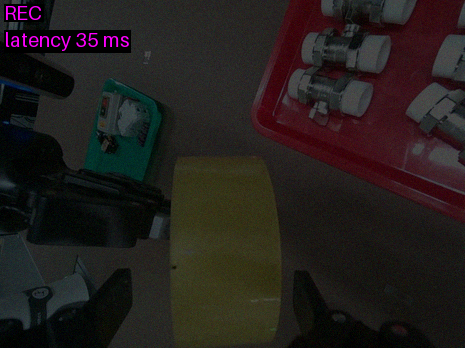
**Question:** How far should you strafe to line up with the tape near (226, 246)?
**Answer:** I'd say 0.7 centimeters to the right.

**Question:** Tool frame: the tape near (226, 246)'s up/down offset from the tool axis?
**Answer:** The tape near (226, 246) is 3.2 centimeters up.

